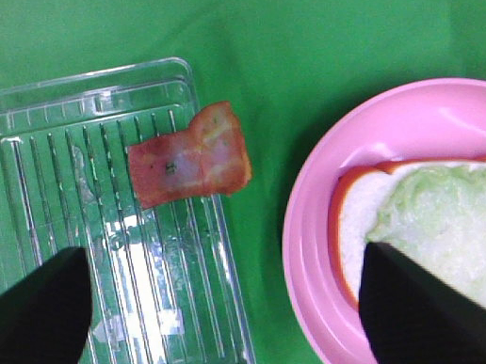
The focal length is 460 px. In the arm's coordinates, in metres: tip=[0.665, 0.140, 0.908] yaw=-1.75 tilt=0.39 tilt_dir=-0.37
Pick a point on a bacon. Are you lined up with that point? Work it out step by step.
Bacon: pixel (200, 161)
Where the gripper would land: (196, 208)
Gap right in the picture ≈ 0.000 m
Gap up in the picture ≈ 0.030 m
Picture right, in the arm's axes = (cos(yaw), sin(yaw)) = (cos(-1.75), sin(-1.75)) = (-0.178, -0.984)
Picture up, in the arm's axes = (-sin(yaw), cos(yaw)) = (0.984, -0.178)
Move = gap right × picture right + gap up × picture up = 0.000 × (-0.178, -0.984) + 0.030 × (0.984, -0.178) = (0.030, -0.005) m
New position = tip + move = (0.665, 0.140) + (0.030, -0.005) = (0.695, 0.135) m
Length of the move = √(0.030² + (-0.005)²) = 0.030 m
Lined up (within 0.02 m)? 0.030 ≥ 0.02, so no
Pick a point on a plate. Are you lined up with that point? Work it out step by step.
Plate: pixel (434, 118)
Where the gripper would land: (196, 208)
Gap right in the picture ≈ 0.153 m
Gap up in the picture ≈ 0.060 m
Picture right, in the arm's axes = (cos(yaw), sin(yaw)) = (cos(-1.75), sin(-1.75)) = (-0.178, -0.984)
Picture up, in the arm's axes = (-sin(yaw), cos(yaw)) = (0.984, -0.178)
Move = gap right × picture right + gap up × picture up = 0.153 × (-0.178, -0.984) + 0.060 × (0.984, -0.178) = (0.032, -0.161) m
New position = tip + move = (0.665, 0.140) + (0.032, -0.161) = (0.697, -0.021) m
Length of the move = √(0.032² + (-0.161)²) = 0.164 m
Lined up (within 0.02 m)? 0.164 ≥ 0.02, so no
